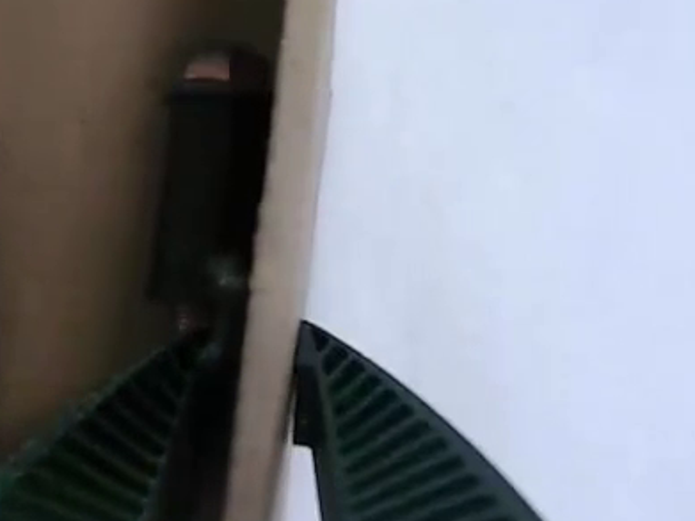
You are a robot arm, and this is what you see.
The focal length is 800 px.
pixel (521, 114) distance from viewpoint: 0.162 metres
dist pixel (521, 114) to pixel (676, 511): 0.080 metres
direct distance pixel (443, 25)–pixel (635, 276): 0.063 metres
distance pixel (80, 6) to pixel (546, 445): 0.129 metres
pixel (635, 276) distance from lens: 0.158 metres
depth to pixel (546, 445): 0.156 metres
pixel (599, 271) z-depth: 0.158 metres
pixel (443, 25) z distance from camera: 0.164 metres
